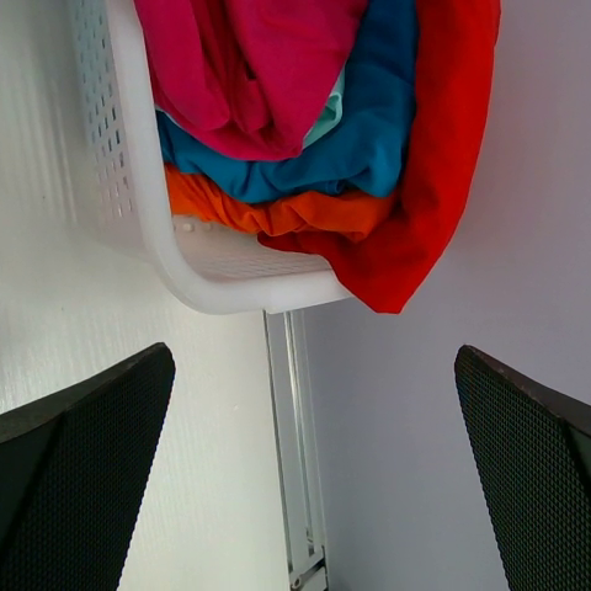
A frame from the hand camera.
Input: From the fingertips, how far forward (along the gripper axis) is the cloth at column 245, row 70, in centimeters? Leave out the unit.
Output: 13.2
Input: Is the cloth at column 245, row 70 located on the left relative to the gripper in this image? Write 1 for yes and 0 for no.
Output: 1
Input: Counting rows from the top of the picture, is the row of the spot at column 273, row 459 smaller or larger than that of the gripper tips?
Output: larger
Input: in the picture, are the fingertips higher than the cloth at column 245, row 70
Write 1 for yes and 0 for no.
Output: 0
